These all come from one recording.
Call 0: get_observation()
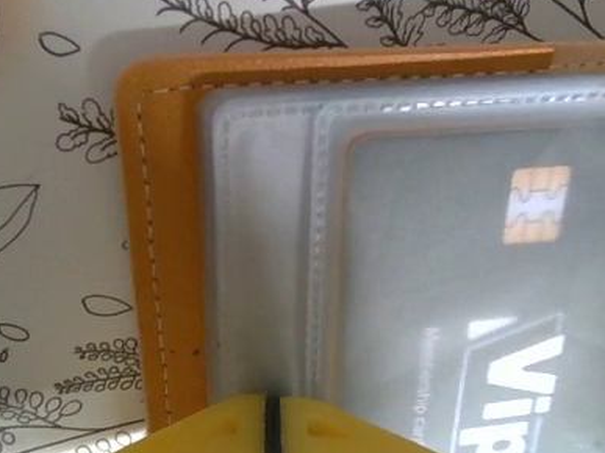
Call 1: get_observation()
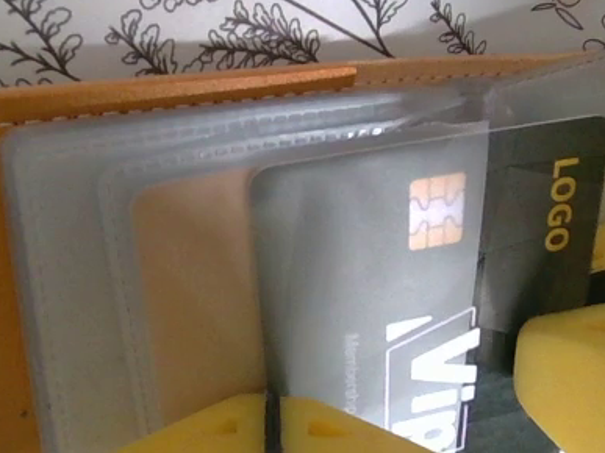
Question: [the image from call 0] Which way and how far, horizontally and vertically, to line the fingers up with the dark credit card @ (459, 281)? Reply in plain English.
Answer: Depth aside, aligning with the dark credit card @ (459, 281) needs a move of 2.6 cm right and 2.4 cm up.

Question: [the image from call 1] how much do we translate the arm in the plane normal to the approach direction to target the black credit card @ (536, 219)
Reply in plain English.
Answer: To center the black credit card @ (536, 219) on the tool axis, the gripper moves 3.9 cm right and 3.0 cm up.

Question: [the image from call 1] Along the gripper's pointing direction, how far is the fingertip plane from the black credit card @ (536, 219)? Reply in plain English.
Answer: Moving straight along its axis, the tool tip reaches the level of the black credit card @ (536, 219) after 1.1 cm.

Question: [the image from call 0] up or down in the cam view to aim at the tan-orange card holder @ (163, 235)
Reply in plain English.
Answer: To be aimed dead at the tan-orange card holder @ (163, 235), I should move in my camera view up.

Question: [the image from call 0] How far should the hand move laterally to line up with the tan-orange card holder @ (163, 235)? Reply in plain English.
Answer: Laterally, the tan-orange card holder @ (163, 235) lies away from the gripper tips by 1.5 cm left.

